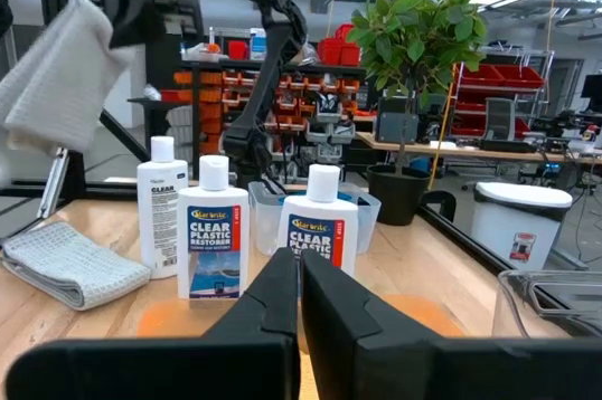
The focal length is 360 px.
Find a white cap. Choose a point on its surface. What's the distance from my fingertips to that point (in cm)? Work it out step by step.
Where the fingertips would meet: pixel (299, 263), depth ≈ 10.9 cm
White cap: pixel (322, 186), depth ≈ 30.8 cm
Forward = object depth - fingertip depth = 30.8 - 10.9 = 19.9 cm
Right of the fingertips ≈ 3.9 cm
Down from the fingertips ≈ -3.2 cm
Total distance = √(forward² + right² + down²) = √(19.9² + 3.9² + (-3.2)²) = 20.5 cm
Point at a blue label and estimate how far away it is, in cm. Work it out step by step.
Position in the image: (213, 221)
Edges: (189, 252), (238, 251)
Size in pixels = √((238 - 189)² + (252 - 251)²) = 49 px
Physical size ≈ 4.7 cm
Distance = focal length × physical size / size in pixels = 360 × 4.7 / 49 = 34.5 cm
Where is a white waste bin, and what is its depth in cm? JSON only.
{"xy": [519, 210], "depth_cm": 188.2}
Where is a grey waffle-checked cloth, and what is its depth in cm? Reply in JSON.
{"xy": [86, 276], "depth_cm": 41.2}
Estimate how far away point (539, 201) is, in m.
1.858
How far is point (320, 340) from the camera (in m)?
0.079
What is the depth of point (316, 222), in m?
0.315
